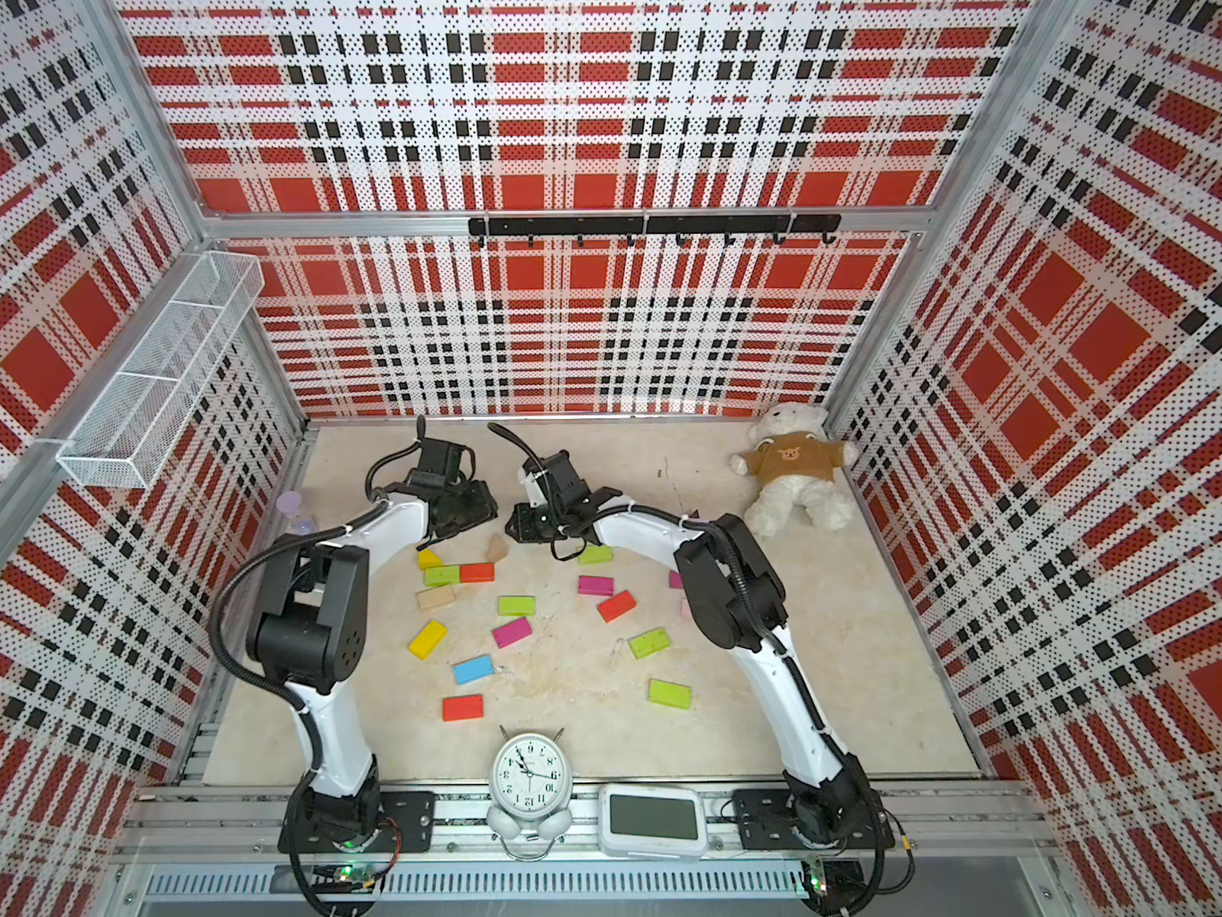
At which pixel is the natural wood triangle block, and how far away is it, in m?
(497, 547), 1.028 m
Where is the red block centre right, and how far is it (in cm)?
(614, 607), 95.3 cm
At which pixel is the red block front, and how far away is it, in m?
(470, 708), 0.848 m
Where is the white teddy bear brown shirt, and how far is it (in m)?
(792, 461), 1.058 m
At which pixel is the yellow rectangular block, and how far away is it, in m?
(428, 638), 0.914 m
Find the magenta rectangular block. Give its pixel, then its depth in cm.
(505, 636), 91.8 cm
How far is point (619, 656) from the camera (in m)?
0.901
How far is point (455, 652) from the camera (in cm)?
90.7
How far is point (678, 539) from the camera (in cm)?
64.9
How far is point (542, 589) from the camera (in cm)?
97.9
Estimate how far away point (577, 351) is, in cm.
117.1
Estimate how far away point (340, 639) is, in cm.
50.9
